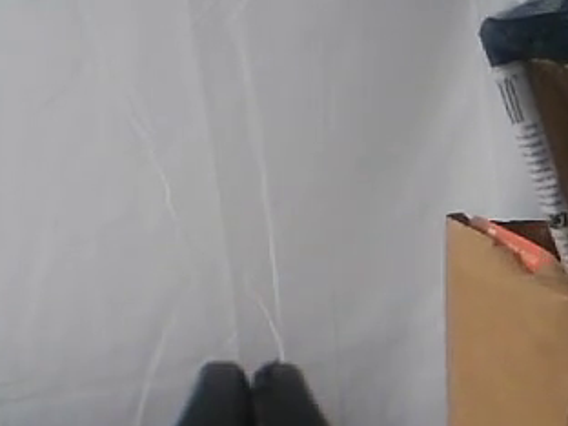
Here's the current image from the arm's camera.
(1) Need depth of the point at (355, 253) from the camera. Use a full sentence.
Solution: By my estimate, the point at (355, 253) is 84.0 centimetres from the camera.
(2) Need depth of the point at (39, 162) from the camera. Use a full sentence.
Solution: By my estimate, the point at (39, 162) is 78.0 centimetres from the camera.
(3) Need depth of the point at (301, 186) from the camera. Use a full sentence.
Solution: By my estimate, the point at (301, 186) is 82.1 centimetres from the camera.
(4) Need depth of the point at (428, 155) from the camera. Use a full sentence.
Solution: By my estimate, the point at (428, 155) is 83.0 centimetres from the camera.
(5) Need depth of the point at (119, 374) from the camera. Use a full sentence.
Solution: By my estimate, the point at (119, 374) is 82.4 centimetres from the camera.
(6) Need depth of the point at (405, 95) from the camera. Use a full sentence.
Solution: By my estimate, the point at (405, 95) is 81.3 centimetres from the camera.
